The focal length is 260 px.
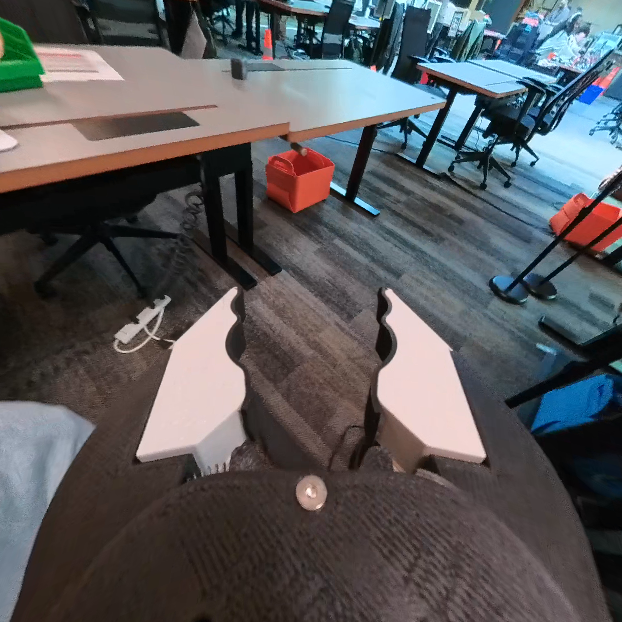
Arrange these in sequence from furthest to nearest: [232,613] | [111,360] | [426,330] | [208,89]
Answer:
[111,360], [208,89], [426,330], [232,613]

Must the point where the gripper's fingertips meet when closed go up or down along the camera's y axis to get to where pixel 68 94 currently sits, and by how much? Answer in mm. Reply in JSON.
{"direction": "up", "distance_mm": 529}

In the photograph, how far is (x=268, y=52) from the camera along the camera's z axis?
2.364m

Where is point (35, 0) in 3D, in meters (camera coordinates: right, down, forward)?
(-1.069, -1.204, 1.013)

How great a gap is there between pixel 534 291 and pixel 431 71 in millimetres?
2044

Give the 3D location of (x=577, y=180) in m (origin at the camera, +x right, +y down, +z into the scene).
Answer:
(3.432, -1.673, 3.357)

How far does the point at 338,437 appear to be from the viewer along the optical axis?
3.359 ft

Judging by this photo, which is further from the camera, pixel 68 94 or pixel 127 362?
pixel 127 362

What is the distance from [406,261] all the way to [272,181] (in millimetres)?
1082

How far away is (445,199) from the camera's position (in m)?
2.427

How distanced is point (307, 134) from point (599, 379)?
4.914 feet

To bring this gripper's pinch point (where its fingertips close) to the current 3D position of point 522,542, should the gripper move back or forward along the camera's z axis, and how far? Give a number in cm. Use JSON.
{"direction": "back", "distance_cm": 10.6}

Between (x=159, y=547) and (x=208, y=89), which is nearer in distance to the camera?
(x=159, y=547)

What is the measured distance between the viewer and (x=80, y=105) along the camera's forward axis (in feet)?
2.070

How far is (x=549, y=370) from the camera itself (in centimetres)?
140.4

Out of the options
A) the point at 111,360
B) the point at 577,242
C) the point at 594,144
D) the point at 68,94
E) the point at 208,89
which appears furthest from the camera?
the point at 594,144

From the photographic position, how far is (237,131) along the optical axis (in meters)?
0.696

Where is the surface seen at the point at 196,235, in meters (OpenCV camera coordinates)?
(-0.683, -0.452, 1.561)

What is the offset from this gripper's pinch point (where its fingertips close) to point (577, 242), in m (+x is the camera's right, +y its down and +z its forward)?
(2.322, -0.585, 2.118)

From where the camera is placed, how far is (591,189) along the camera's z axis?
3.240m

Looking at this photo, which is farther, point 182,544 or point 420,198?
point 420,198

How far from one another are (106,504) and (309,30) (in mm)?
4863

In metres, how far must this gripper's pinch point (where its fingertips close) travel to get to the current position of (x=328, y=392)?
1.043

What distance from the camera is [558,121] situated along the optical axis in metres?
3.237

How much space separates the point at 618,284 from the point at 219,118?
299.5cm

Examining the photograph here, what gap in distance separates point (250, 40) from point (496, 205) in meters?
5.287

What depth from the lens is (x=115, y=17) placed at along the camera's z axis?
1925 mm
